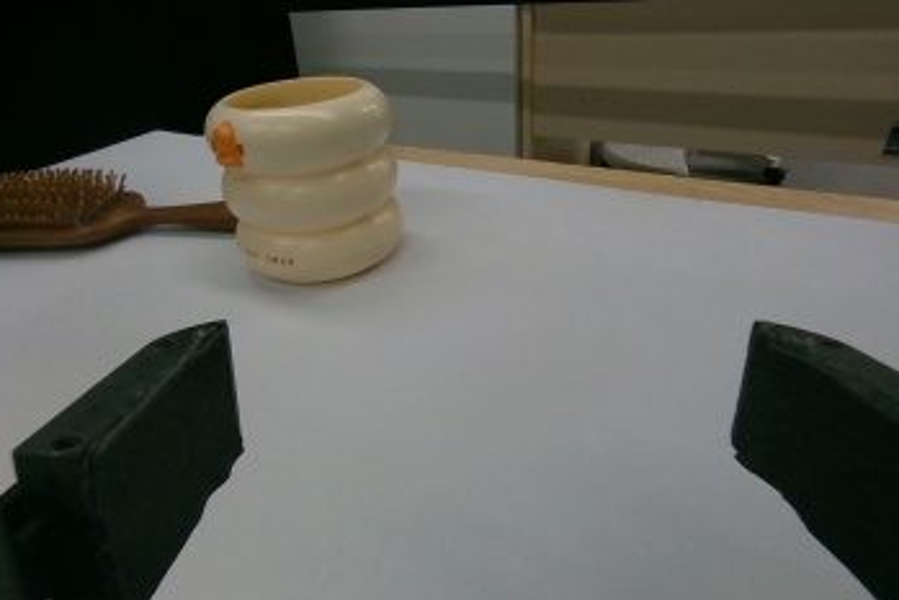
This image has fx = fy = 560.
When the cup and the brush are compared by distance to the camera, the closer is the cup.
Side to side, the width of the cup is about 9.3 centimeters.
